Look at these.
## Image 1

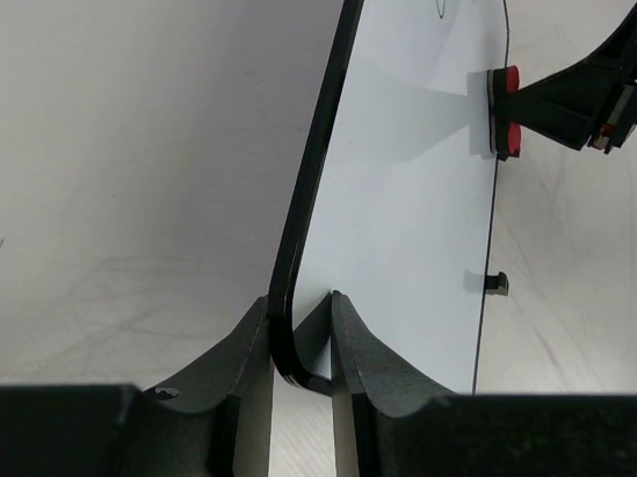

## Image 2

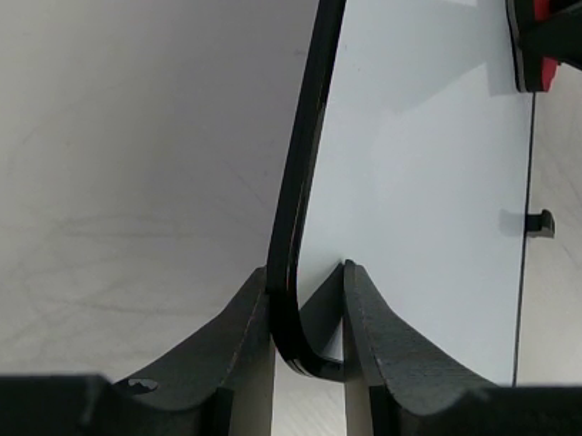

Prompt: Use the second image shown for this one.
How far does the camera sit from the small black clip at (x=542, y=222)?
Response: About 39.6 cm.

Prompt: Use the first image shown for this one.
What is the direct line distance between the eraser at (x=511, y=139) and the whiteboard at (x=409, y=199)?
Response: About 23.7 cm.

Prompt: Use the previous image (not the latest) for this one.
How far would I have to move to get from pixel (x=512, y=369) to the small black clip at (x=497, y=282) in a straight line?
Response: About 8.5 cm.

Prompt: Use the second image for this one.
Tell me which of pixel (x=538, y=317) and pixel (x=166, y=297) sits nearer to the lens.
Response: Pixel (x=166, y=297).

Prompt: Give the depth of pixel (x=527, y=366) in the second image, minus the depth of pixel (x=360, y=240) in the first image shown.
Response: 22.2 cm.

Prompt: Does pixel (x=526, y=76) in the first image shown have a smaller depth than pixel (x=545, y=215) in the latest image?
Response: No.

